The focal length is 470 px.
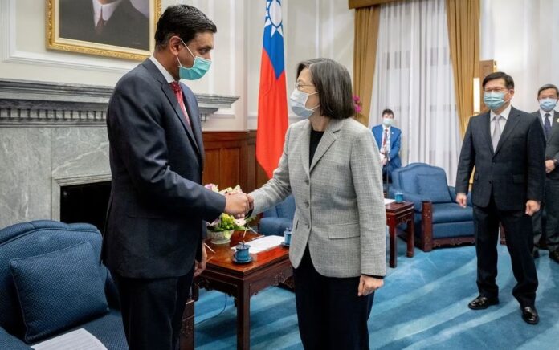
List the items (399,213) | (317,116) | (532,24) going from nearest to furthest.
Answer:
1. (317,116)
2. (399,213)
3. (532,24)

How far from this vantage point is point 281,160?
6.38ft

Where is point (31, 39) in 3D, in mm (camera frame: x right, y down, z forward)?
(-1713, -935, 3250)

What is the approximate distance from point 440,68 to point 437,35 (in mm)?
438

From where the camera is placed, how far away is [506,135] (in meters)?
2.93

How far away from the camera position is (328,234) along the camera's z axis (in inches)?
64.2

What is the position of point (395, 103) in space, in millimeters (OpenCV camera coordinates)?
(1628, -997, 6598)

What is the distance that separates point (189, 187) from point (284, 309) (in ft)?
6.85

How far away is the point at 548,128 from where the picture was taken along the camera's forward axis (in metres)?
4.54

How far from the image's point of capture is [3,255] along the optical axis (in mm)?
1960

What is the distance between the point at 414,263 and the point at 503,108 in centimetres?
187

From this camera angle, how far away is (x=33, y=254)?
2.06m

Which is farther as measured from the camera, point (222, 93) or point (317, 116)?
point (222, 93)

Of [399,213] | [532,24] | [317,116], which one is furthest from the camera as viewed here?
[532,24]

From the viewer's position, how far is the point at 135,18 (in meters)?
3.89

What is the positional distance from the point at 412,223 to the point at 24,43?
11.8 ft

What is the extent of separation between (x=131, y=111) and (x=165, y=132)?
0.12 metres

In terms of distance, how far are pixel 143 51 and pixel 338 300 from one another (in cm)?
307

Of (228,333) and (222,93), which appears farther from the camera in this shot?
(222,93)

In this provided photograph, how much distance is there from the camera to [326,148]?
164 centimetres

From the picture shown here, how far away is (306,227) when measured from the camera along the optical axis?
170cm

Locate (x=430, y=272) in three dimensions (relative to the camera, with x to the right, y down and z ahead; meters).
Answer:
(1.32, 0.85, 4.11)

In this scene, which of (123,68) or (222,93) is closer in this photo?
(123,68)
